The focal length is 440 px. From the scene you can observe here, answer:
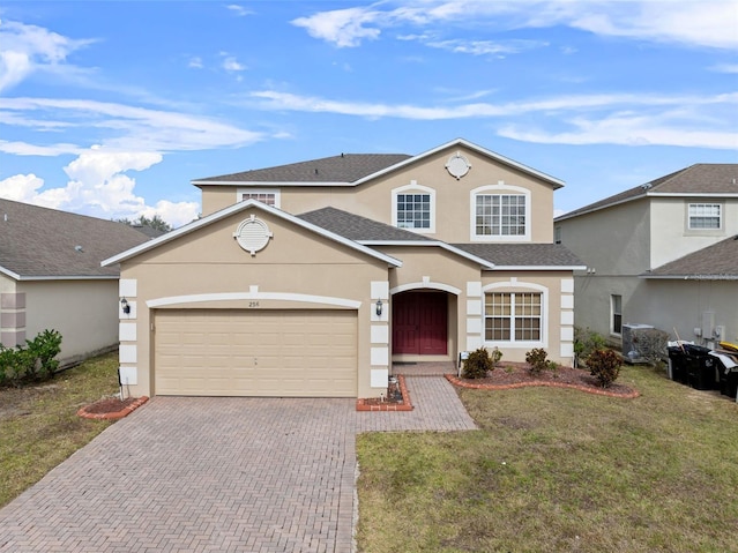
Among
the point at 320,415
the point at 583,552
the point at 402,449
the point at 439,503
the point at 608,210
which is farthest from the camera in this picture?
the point at 608,210

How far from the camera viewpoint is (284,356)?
11107 mm

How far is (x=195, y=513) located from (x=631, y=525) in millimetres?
5836

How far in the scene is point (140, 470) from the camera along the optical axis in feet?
24.2

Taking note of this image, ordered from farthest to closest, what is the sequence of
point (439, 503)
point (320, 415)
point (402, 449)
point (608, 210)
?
point (608, 210) → point (320, 415) → point (402, 449) → point (439, 503)

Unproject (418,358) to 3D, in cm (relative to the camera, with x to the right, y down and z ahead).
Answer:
(171, 283, 1528)

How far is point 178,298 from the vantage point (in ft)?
36.0

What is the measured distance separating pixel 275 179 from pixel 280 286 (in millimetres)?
7644

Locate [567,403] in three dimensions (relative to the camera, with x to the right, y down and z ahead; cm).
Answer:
(480, 307, 1071)

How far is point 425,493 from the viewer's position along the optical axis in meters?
6.58

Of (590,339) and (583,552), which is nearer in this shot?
(583,552)

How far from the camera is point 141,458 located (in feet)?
25.6

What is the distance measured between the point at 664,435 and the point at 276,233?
946 cm

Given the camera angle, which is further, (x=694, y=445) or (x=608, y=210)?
(x=608, y=210)

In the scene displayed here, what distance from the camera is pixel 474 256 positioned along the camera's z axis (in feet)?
44.8

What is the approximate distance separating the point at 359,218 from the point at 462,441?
9026mm

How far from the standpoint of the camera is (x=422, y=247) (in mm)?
13924

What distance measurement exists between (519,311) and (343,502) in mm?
10196

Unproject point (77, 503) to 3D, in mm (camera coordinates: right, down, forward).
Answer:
(-4196, 3280, 6374)

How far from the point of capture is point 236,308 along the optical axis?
1107 centimetres

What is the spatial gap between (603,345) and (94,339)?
760 inches

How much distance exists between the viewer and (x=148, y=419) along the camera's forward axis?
31.7ft

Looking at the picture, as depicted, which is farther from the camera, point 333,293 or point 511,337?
point 511,337
